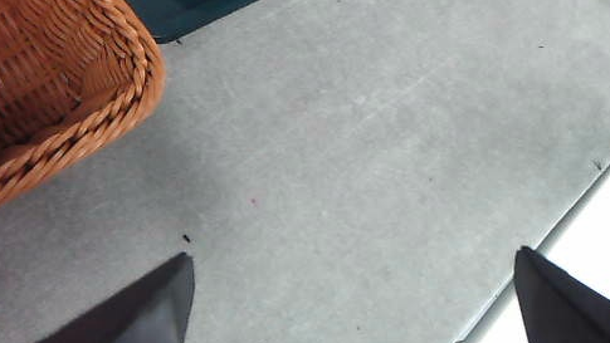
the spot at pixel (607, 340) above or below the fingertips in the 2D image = Below.
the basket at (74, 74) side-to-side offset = Left 15 cm.
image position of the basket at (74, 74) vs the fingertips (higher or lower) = Higher.
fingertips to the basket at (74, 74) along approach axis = 20 cm.
